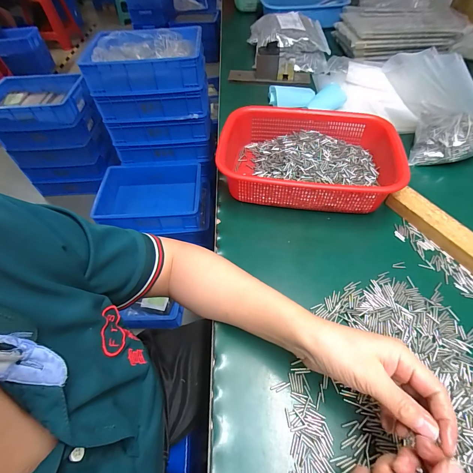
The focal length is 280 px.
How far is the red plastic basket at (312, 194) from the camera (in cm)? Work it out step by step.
Edges: (215, 155), (410, 169)
Physical span: about 33.9 cm
Apparent span = sqrt((410 - 215)^2 + (169 - 155)^2) = 196 px
Distance from the camera = focal length * physical span / apparent span = 280 * 33.9 / 196 = 48.4 cm
